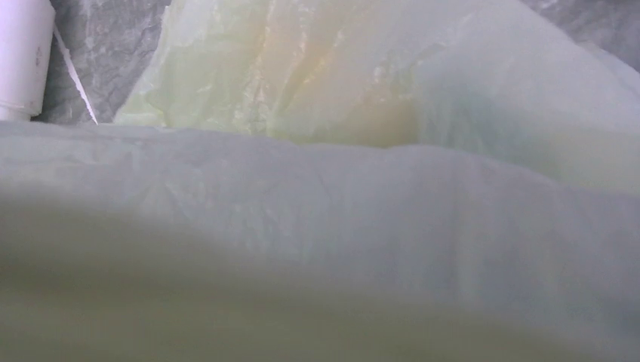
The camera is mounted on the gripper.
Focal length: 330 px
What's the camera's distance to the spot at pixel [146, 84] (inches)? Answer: approx. 7.6 inches
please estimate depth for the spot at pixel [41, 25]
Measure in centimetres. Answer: approx. 18.7 centimetres
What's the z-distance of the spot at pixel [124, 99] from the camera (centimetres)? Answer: approx. 20.0 centimetres
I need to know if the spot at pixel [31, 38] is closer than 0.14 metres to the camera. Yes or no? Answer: no
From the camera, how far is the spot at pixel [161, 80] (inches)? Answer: approx. 7.3 inches
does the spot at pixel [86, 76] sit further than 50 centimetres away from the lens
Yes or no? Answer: no
